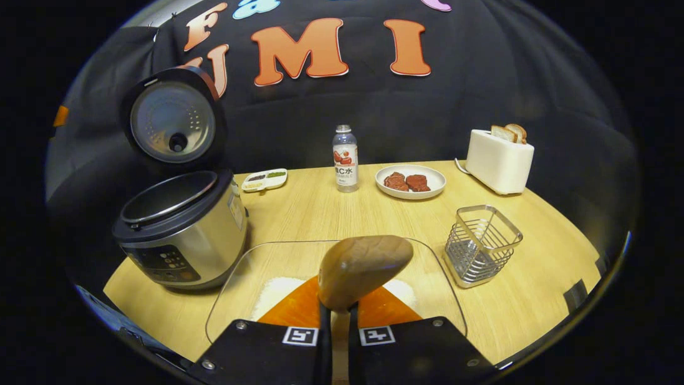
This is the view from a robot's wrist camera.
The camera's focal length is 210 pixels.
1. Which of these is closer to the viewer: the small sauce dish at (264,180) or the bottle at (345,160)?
bottle
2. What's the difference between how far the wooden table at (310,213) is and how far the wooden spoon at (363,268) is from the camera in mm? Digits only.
391
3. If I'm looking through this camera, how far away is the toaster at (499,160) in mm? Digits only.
392
